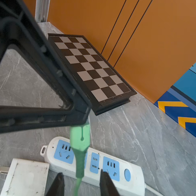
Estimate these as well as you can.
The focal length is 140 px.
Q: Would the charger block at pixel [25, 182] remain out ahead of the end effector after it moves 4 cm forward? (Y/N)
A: Y.
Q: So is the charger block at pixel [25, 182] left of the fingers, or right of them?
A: left
